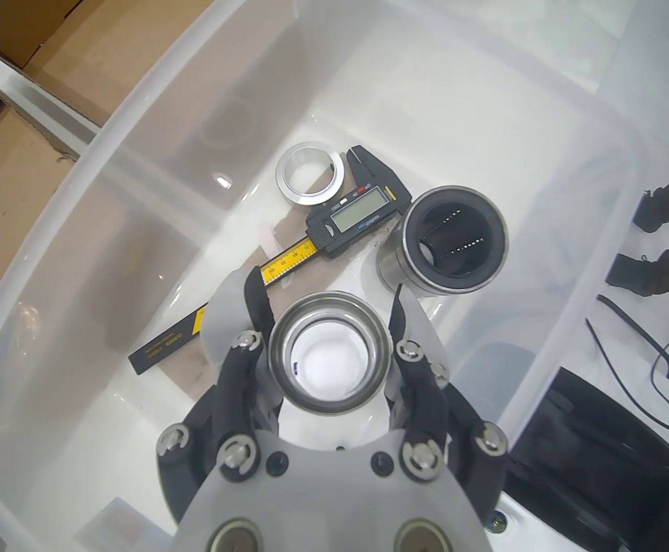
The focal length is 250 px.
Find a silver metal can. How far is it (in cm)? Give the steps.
Position in the image: (421, 253)
Endpoints: (437, 188), (446, 294)
Size in the image = sqrt((446 - 437)^2 + (294 - 188)^2) = 106 px
Physical size ≈ 5.0 cm
Distance from the camera = focal length * physical size / size in the image = 250 * 5.0 / 106 = 11.8 cm
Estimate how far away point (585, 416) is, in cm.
50.7
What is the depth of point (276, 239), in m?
0.19
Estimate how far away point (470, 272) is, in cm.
11.6
